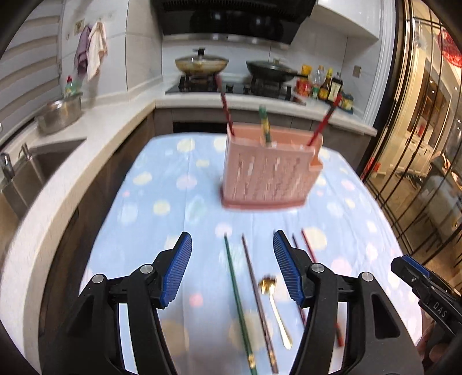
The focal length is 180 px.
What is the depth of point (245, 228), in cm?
31.1
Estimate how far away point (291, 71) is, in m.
0.816
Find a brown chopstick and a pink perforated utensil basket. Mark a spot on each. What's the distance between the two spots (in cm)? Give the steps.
Brown chopstick: at (257, 297), depth: about 21.9 cm
Pink perforated utensil basket: at (262, 177), depth: about 29.1 cm
Gap across the image: about 17.5 cm
Depth gap = 29.1 - 21.9 = 7.2 cm
Distance = sqrt(gap across the image^2 + depth gap^2) = sqrt(17.5^2 + 7.2^2) = 18.9 cm
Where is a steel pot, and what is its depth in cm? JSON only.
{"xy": [199, 64], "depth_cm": 75.0}
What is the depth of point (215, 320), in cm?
18.9
